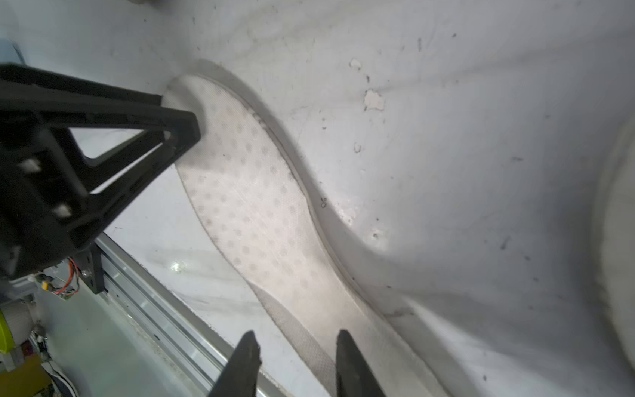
Out of the spot at (450,50) and the spot at (281,68), the one further from the camera is the spot at (281,68).
The estimated depth of the spot at (62,24) from the camera is 8 in.
As for the spot at (461,33) and the spot at (310,37), the farther away is the spot at (310,37).
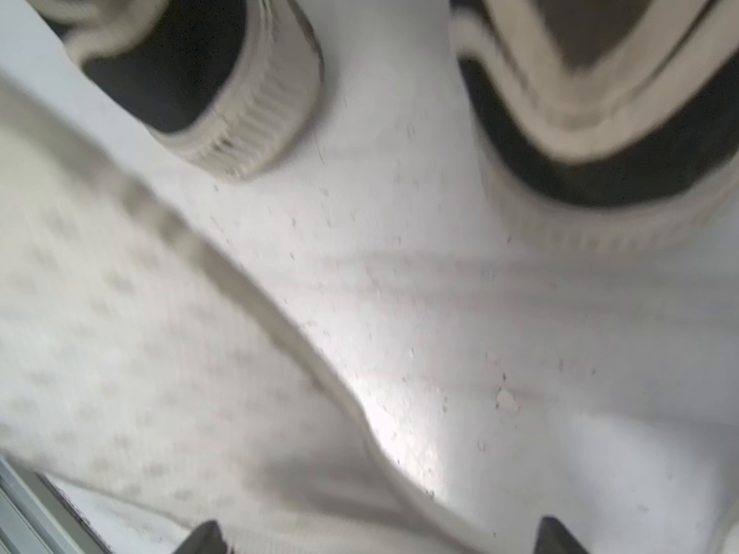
Out of the spot at (725,159) and the spot at (550,411), the one further from the camera is the spot at (550,411).
The estimated depth of the spot at (622,517) from the camera is 6 in.
As for the spot at (114,520) and the spot at (193,134), the farther away is the spot at (114,520).
